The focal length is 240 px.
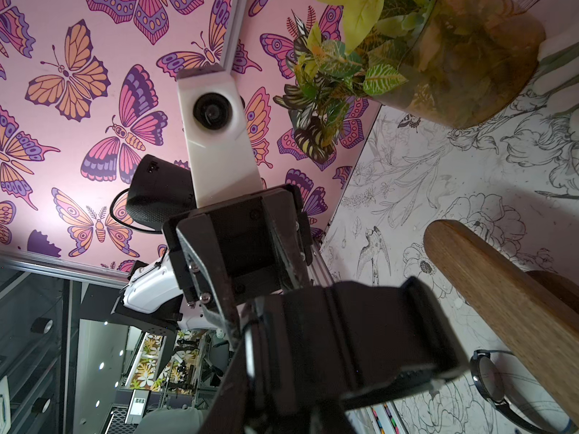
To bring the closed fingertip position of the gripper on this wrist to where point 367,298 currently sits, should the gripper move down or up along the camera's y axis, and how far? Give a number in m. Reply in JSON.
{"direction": "up", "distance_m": 0.027}

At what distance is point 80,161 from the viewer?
0.618 metres

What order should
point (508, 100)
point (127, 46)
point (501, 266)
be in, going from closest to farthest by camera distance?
point (501, 266) < point (508, 100) < point (127, 46)

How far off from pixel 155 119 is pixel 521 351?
2.443ft

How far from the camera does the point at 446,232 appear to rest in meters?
0.273

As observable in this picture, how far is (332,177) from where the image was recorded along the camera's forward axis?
75.6cm

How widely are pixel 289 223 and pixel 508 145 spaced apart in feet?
1.093

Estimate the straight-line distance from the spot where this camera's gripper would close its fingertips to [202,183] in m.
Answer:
0.107

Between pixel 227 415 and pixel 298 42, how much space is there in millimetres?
433

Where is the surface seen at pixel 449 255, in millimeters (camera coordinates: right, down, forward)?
(166, 37, 267)

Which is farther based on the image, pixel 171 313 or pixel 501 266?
pixel 171 313

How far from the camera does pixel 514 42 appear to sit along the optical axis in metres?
0.300

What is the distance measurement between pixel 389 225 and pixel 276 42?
1.569ft

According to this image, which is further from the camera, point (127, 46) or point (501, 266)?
point (127, 46)

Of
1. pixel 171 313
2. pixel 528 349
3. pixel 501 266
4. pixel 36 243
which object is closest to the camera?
pixel 528 349

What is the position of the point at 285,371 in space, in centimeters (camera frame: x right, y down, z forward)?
(-0.1, 3.7, 6.4)

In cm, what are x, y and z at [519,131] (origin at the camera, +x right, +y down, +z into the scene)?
(27.8, -9.7, 31.3)

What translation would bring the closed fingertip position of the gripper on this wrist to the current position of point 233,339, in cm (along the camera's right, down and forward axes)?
(-1.9, 0.1, 1.1)

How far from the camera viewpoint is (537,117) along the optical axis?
11.75 inches

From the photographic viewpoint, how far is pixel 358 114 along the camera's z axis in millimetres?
693

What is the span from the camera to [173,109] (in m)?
0.607

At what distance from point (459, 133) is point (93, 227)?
0.910 meters

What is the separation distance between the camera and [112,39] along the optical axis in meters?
0.530

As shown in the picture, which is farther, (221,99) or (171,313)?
(171,313)

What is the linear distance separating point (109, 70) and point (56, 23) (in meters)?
0.125

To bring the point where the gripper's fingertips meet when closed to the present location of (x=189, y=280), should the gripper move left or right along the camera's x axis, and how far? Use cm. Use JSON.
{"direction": "left", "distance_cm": 6.7}

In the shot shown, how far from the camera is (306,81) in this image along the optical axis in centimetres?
35.2
